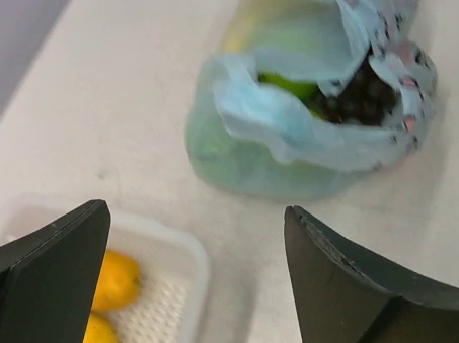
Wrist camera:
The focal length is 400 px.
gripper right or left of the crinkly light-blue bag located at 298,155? left
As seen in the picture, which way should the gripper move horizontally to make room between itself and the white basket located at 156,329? right
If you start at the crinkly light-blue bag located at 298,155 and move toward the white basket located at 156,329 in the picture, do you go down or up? down
